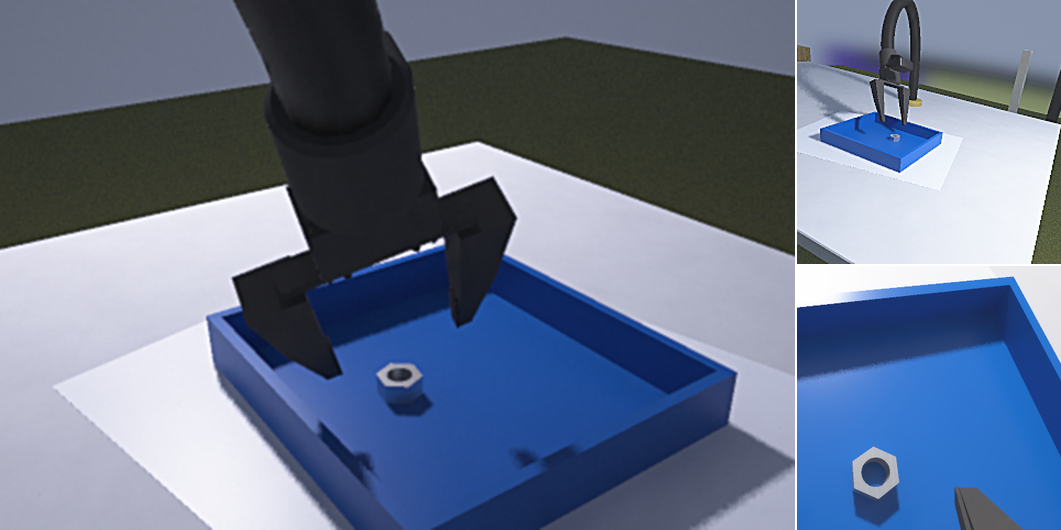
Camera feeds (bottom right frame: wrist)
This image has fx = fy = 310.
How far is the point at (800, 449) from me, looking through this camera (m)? 0.183 meters
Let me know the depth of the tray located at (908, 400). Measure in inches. 8.5 inches
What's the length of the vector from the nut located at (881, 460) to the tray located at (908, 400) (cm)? 4.9 centimeters
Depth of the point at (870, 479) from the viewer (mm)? 188 millimeters
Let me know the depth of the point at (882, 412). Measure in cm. 20.7 centimeters
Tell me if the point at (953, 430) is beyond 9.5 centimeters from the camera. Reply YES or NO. YES
